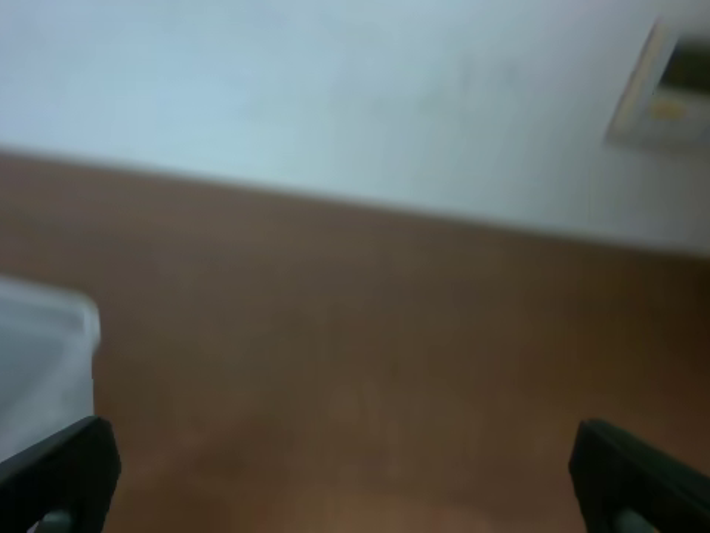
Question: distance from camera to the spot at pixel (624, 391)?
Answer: Roughly 39.7 centimeters

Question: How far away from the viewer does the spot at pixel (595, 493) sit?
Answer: Roughly 8.9 centimeters

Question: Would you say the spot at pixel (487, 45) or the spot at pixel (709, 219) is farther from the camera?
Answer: The spot at pixel (709, 219)

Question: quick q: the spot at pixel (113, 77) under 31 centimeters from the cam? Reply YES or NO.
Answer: NO

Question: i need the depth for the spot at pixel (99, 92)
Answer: Roughly 55.6 centimeters

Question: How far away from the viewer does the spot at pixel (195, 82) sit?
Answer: Roughly 55.4 centimeters

